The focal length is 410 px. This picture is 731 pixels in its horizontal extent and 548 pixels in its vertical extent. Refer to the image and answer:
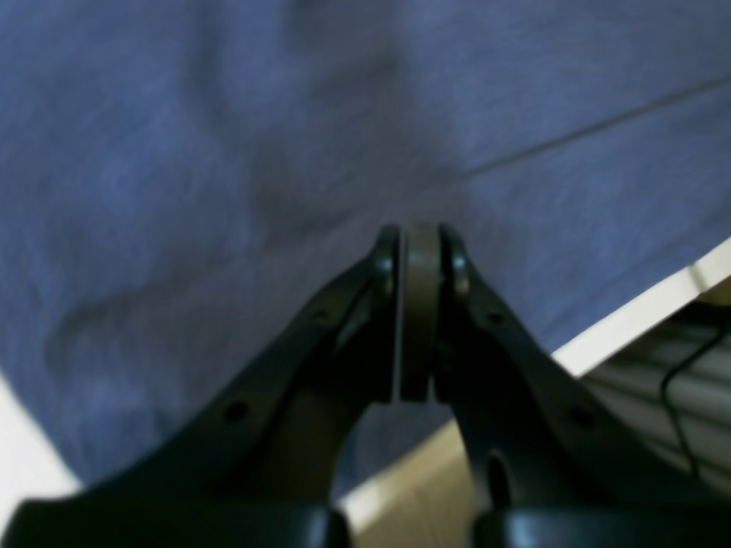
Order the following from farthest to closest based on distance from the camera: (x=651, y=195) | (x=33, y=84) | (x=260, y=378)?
(x=651, y=195) > (x=33, y=84) > (x=260, y=378)

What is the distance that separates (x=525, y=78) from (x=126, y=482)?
0.631 ft

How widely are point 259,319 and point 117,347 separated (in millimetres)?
45

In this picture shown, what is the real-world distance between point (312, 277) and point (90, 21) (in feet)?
0.340

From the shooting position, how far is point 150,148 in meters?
0.146

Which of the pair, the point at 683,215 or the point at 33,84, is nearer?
the point at 33,84

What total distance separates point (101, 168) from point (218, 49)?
0.055 m

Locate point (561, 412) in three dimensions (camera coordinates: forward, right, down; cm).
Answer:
(6.0, 3.0, 2.2)

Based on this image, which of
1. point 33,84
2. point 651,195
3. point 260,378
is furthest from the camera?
point 651,195

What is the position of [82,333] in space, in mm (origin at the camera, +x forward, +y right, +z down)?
(146, -91, 20)

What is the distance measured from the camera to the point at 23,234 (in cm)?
14.0

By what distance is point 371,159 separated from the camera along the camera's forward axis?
0.162 m

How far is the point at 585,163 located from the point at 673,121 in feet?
0.200

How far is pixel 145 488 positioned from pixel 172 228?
0.111 m

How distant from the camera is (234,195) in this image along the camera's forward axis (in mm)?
153

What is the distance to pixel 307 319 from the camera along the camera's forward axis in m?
0.087

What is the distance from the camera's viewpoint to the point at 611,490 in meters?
0.048

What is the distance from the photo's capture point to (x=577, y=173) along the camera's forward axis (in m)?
0.182

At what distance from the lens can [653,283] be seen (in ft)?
0.635

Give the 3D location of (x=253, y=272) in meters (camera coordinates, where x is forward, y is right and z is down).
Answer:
(0.156, -0.039, -0.001)

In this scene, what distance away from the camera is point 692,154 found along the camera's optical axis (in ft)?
0.644

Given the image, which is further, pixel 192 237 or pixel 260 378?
pixel 192 237

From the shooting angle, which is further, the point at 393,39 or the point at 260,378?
the point at 393,39
